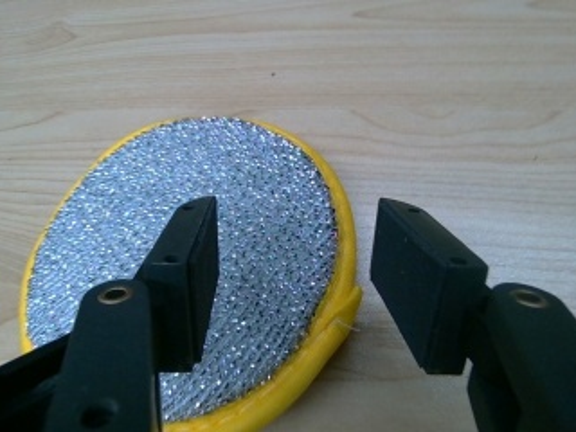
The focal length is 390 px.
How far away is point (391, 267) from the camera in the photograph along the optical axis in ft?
0.31

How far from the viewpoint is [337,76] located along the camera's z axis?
0.18m

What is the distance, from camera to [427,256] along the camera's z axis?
0.08 meters

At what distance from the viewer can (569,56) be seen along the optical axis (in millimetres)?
163

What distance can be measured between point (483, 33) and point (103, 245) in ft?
0.59

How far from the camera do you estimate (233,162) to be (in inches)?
5.17

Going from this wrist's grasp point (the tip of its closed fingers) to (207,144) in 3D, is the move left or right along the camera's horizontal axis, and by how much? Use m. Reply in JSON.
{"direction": "left", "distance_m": 0.030}

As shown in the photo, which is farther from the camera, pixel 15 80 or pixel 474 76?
pixel 15 80

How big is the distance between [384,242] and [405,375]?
5.1 centimetres

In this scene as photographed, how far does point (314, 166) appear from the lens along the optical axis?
0.13 m

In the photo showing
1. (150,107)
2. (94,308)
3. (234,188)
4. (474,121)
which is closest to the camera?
(94,308)

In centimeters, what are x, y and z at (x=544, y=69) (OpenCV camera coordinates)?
(10.2, -5.9, 16.2)

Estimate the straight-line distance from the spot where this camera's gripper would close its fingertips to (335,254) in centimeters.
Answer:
1.3

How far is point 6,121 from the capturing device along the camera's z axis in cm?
21.3

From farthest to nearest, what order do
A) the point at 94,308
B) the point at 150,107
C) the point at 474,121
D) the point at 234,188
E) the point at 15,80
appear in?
the point at 15,80 > the point at 150,107 > the point at 474,121 > the point at 234,188 > the point at 94,308

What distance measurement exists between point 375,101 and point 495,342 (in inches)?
4.98

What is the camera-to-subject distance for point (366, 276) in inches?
5.44

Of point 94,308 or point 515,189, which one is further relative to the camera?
point 515,189

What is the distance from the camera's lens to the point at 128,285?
6.8 cm

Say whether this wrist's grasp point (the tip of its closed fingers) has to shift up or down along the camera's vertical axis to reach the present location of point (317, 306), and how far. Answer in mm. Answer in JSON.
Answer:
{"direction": "down", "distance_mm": 19}

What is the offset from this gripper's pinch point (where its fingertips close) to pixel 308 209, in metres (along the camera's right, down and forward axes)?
(0.004, -0.008, 0.007)

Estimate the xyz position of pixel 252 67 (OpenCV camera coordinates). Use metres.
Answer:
(-0.018, -0.074, 0.194)

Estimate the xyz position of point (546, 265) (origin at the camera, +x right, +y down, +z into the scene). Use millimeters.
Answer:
(83, 16, 130)

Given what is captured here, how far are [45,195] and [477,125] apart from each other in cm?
19.4

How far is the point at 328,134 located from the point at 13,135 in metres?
0.17

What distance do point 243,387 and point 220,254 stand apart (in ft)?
0.12

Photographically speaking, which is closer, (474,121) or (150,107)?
(474,121)
